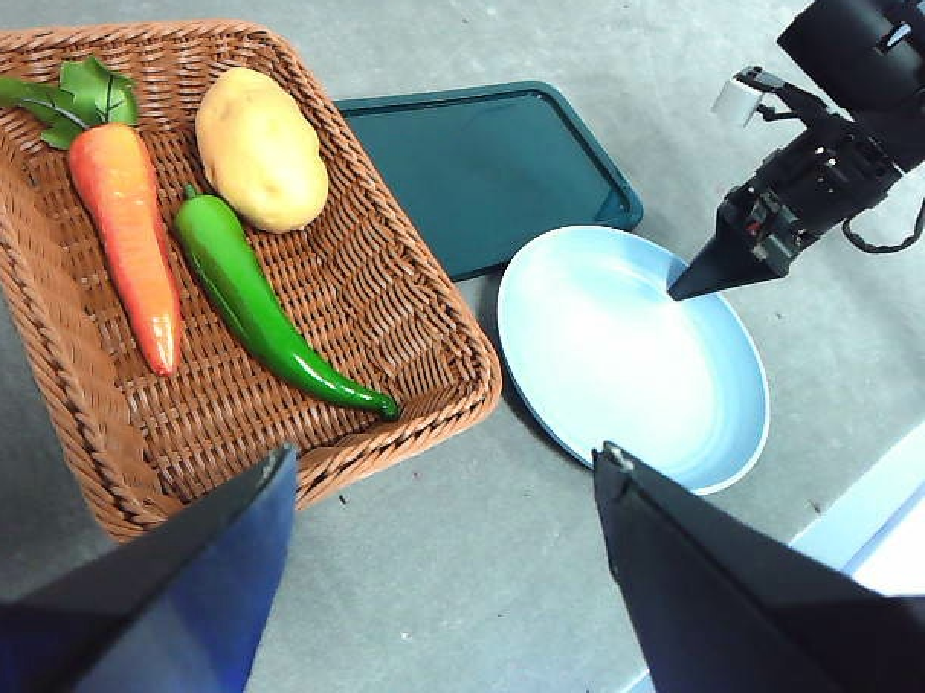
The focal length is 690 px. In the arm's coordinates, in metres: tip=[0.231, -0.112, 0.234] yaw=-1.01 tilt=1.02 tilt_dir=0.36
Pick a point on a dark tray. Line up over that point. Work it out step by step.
Dark tray: pixel (483, 159)
Going straight down, the gripper lands at: (292, 680)
Error right in the image ≈ 0.096 m
Error up in the image ≈ 0.360 m
Image right, in the arm's axes = (cos(yaw), sin(yaw)) = (cos(-1.01), sin(-1.01)) = (0.532, -0.847)
Image up, in the arm's axes = (-sin(yaw), cos(yaw)) = (0.847, 0.532)
Move = error right * image right + error up * image up = 0.096 * (0.532, -0.847) + 0.360 * (0.847, 0.532) = (0.356, 0.110) m
New position = tip + move = (0.231, -0.112) + (0.356, 0.110) = (0.587, -0.002) m
Distance to move = sqrt(0.356^2 + 0.110^2) = 0.373 m
Lined up before moving (within 0.02 m)? 0.373 >= 0.02, so no
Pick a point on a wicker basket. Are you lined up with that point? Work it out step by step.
Wicker basket: pixel (391, 312)
Going straight down, the gripper lands at: (292, 680)
Error right in the image ≈ 0.025 m
Error up in the image ≈ 0.178 m
Image right, in the arm's axes = (cos(yaw), sin(yaw)) = (cos(-1.01), sin(-1.01)) = (0.532, -0.847)
Image up, in the arm's axes = (-sin(yaw), cos(yaw)) = (0.847, 0.532)
Move = error right * image right + error up * image up = 0.025 * (0.532, -0.847) + 0.178 * (0.847, 0.532) = (0.164, 0.074) m
New position = tip + move = (0.231, -0.112) + (0.164, 0.074) = (0.395, -0.038) m
Distance to move = sqrt(0.164^2 + 0.074^2) = 0.180 m
Lined up (within 0.02 m)? 0.180 >= 0.02, so no
